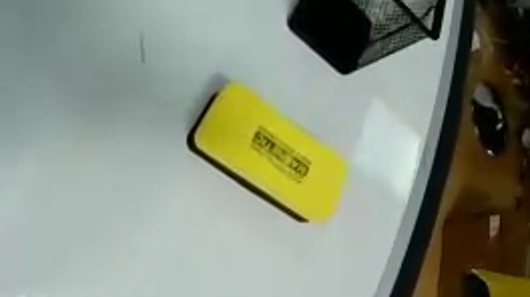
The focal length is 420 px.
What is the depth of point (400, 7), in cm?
26.1
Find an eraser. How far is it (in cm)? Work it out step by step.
Pixel: (270, 153)
Opposite edges: (249, 190), (294, 123)
Size in pixels = sqrt((294 - 249)^2 + (190 - 123)^2) = 81 px
True size: about 5.5 cm
Distance = focal length * true size / size in pixels = 420 * 5.5 / 81 = 28.5 cm
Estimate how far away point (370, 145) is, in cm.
34.1
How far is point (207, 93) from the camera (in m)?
0.291
